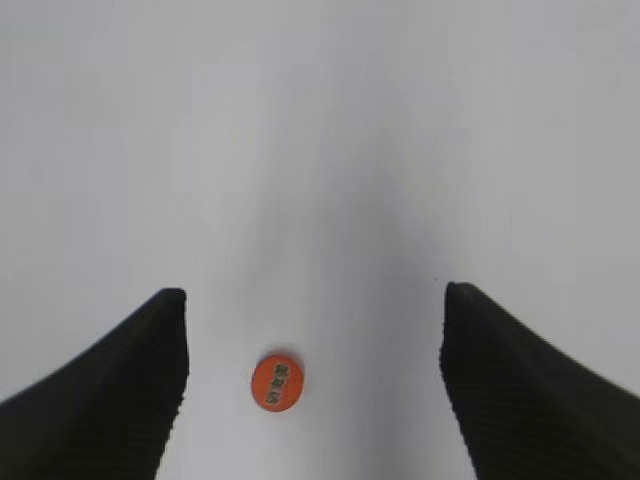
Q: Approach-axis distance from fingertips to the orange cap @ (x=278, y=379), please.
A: That'd be 0.102 metres.
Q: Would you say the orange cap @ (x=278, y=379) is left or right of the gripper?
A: Left!
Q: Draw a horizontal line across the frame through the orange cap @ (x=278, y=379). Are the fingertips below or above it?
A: The fingertips appear above the orange cap @ (x=278, y=379) in the frame.
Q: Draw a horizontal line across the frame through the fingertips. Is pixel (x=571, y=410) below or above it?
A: Pixel (x=571, y=410) appears below the fingertips in the frame.
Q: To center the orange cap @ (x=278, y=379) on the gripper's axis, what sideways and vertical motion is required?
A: Move 0.019 metres left and 0.109 metres down.
